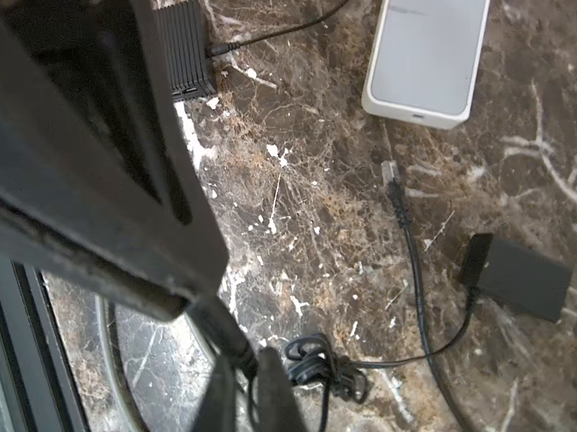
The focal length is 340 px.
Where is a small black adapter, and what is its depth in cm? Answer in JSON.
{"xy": [515, 275], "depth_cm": 21.5}
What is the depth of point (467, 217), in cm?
24.0
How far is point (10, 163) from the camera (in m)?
0.049
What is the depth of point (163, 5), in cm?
29.9
